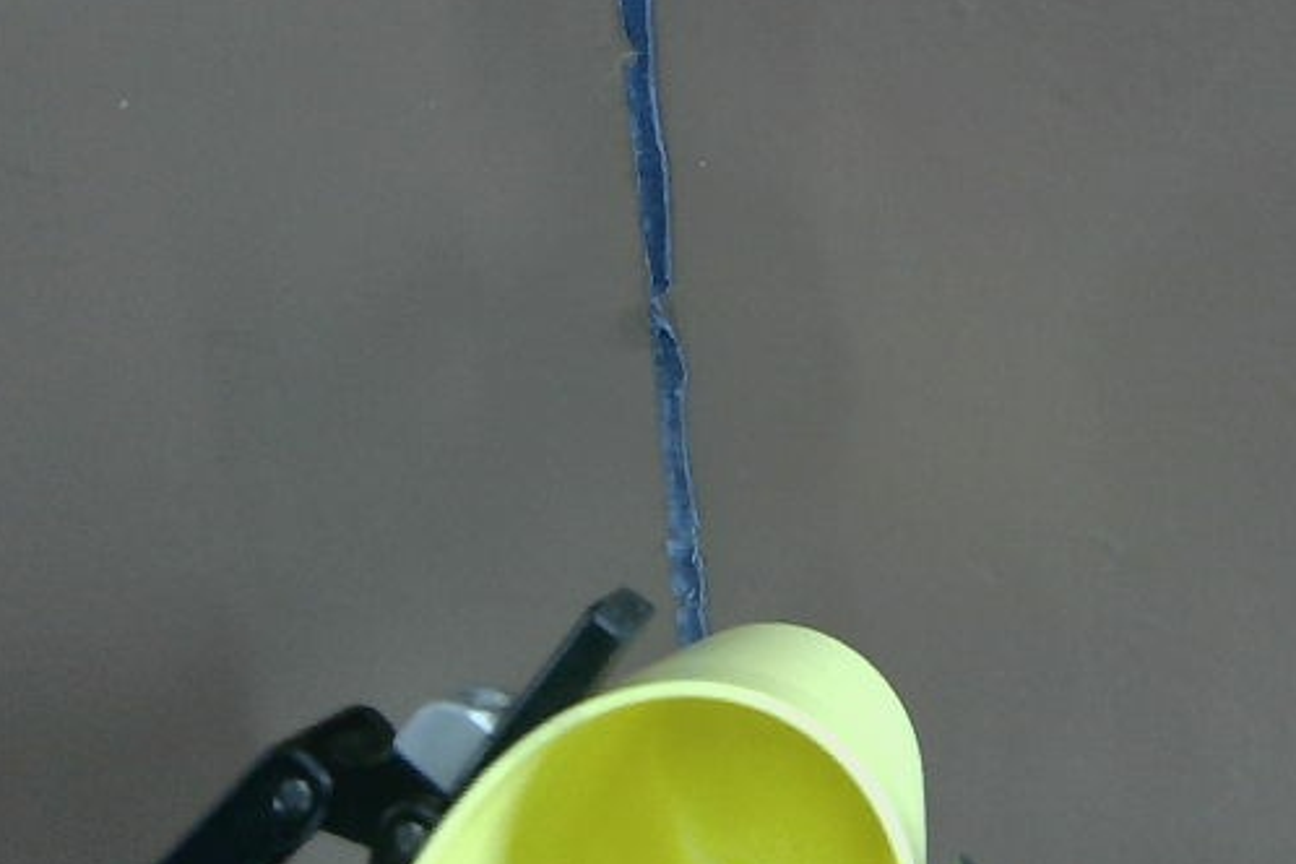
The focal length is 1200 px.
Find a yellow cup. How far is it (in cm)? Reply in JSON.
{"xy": [750, 769], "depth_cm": 20.9}
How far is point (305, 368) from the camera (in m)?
0.344
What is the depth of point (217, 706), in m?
0.377
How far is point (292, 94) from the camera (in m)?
0.328
